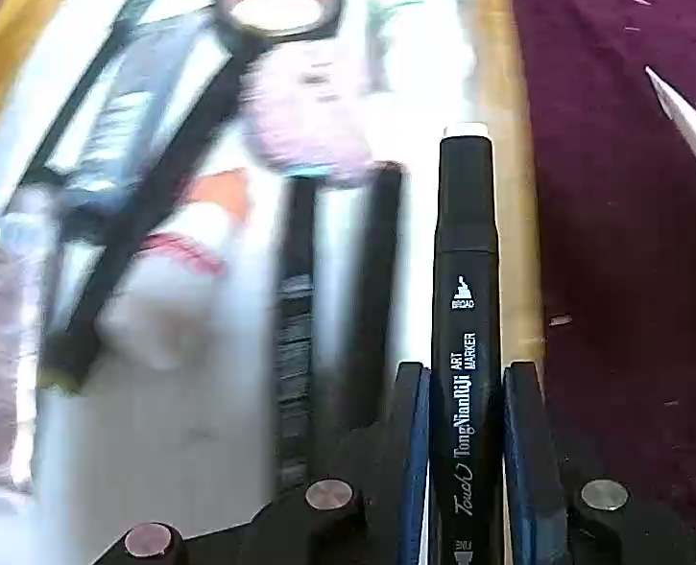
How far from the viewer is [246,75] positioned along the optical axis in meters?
0.204

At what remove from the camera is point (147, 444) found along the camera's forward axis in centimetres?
16.8

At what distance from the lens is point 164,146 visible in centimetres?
18.8

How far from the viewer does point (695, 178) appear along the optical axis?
0.829 ft

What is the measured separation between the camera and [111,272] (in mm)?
174

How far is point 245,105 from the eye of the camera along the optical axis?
0.197 meters

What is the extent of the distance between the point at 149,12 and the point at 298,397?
172mm

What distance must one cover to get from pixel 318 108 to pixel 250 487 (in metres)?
0.122

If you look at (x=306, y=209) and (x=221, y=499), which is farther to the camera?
(x=306, y=209)

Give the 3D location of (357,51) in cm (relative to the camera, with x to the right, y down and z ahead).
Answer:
(0.2, -9.0, 21.8)

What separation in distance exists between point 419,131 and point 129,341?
5.15 inches

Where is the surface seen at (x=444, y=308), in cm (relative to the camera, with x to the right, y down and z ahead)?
(2.1, 0.6, 12.8)

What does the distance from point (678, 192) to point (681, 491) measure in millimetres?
143

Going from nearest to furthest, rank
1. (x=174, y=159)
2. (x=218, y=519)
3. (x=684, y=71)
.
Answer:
(x=218, y=519), (x=174, y=159), (x=684, y=71)

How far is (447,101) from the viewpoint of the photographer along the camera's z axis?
0.224 metres

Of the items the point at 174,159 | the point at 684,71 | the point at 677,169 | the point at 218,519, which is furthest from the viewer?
the point at 684,71

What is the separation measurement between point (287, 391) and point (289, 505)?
3.79 inches

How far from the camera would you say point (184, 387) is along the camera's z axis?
176 millimetres

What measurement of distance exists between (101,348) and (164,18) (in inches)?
5.44

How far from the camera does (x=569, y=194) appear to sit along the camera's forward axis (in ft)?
0.769

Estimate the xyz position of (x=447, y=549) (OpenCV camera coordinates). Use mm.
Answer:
(17, 51, 103)

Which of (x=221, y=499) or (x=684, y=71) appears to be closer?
(x=221, y=499)

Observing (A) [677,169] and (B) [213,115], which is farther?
(A) [677,169]
